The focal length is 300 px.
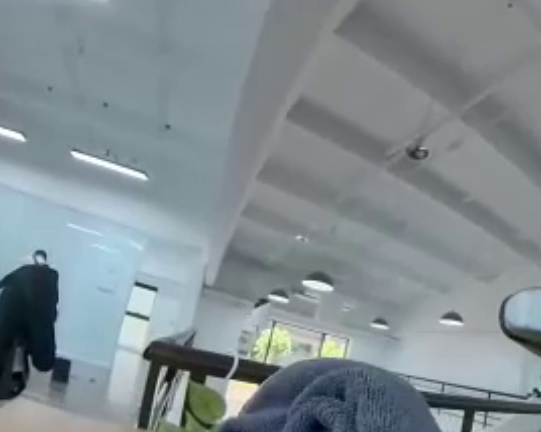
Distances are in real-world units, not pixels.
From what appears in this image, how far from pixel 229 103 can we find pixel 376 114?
1.70 m

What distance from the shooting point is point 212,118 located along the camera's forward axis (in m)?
4.11

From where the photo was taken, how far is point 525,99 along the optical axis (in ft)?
6.71

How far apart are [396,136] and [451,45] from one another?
4.184 feet

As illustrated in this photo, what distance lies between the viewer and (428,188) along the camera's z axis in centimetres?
364.1

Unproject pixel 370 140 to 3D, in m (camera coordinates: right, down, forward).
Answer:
(1.108, -0.922, 3.511)

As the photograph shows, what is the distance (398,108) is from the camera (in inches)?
114.08

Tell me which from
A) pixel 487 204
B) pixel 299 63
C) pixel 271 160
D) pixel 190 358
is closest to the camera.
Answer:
pixel 190 358

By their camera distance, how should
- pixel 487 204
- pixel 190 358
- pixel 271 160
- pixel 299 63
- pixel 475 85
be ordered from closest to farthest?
pixel 190 358 < pixel 299 63 < pixel 475 85 < pixel 487 204 < pixel 271 160

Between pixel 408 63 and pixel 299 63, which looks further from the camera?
pixel 408 63

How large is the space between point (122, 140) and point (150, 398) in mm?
4884

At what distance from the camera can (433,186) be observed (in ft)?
11.93

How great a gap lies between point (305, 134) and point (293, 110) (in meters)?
0.35

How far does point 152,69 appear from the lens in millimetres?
3622

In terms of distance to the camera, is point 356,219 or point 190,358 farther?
point 356,219

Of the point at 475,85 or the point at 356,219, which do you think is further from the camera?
the point at 356,219

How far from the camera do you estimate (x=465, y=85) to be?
7.565 ft

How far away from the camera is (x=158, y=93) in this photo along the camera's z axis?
3978 millimetres

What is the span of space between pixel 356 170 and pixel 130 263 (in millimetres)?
3626

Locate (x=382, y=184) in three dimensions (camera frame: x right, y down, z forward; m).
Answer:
(1.476, -0.473, 4.037)

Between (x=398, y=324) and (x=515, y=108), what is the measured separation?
187.89 inches

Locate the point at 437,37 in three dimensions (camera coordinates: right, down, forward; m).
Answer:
(1.148, -1.471, 2.092)

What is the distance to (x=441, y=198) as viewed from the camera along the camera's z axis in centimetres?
363.6
